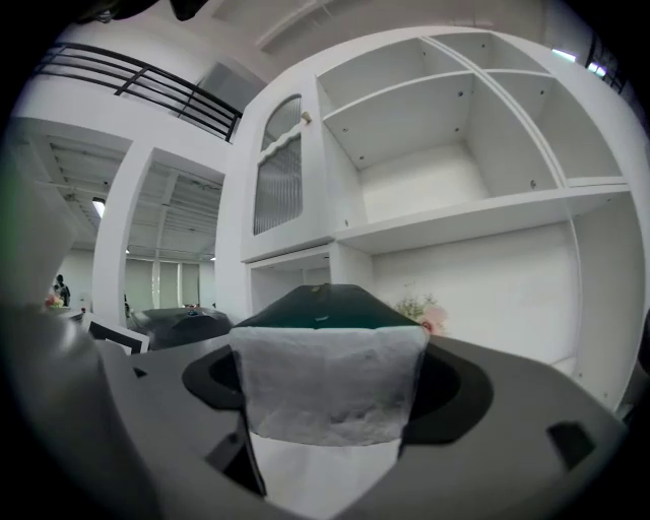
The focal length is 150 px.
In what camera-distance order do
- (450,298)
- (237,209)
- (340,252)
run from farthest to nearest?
(237,209), (450,298), (340,252)

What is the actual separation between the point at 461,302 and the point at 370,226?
33.4 centimetres

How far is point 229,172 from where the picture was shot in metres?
1.225

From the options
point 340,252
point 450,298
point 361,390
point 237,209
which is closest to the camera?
point 361,390

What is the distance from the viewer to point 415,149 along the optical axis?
1.264ft

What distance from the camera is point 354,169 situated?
1.485 feet

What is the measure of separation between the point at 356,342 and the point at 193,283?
651.0 cm

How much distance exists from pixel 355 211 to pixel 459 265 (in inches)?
12.07

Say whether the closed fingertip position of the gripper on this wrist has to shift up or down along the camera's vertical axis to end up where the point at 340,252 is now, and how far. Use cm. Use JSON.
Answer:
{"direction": "up", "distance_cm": 6.5}

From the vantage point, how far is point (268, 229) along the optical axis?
1.104ft

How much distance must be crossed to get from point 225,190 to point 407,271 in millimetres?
1559

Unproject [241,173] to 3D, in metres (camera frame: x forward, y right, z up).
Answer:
(1.046, -0.699, 0.699)

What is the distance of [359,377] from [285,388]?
1.55 inches

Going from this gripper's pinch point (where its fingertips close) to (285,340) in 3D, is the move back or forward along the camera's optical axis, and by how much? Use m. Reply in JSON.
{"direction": "back", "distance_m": 0.038}

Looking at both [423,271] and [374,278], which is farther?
[374,278]

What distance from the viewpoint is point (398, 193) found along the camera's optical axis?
42.6 centimetres

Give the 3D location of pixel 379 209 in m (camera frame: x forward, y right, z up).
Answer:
(0.456, 0.162, 0.157)

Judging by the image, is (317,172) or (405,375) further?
(317,172)

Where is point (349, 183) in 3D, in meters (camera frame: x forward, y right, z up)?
(0.377, 0.058, 0.202)

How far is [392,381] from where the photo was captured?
0.066 m

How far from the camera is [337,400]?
65mm

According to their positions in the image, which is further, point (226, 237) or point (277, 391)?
point (226, 237)

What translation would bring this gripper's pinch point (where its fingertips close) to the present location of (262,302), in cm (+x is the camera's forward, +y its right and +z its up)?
(29.5, -17.6, -6.6)

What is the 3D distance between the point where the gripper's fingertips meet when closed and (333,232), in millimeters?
174

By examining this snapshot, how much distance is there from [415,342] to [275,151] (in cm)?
49.5

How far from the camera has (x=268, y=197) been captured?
0.354 meters

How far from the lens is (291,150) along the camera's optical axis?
32.8 cm
